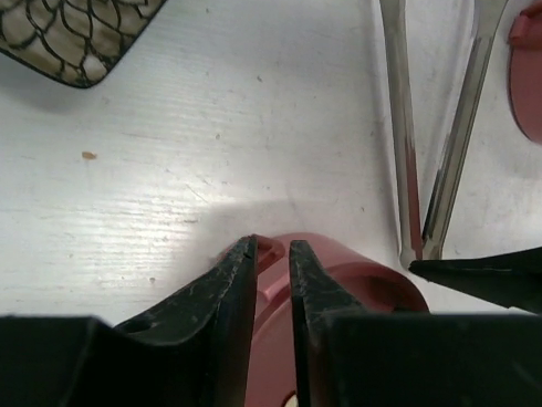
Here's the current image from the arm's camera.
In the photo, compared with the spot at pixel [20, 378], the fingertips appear higher.
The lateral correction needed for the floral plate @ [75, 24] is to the left.
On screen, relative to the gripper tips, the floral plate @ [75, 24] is higher.
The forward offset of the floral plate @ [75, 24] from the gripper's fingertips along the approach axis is 105 millimeters.
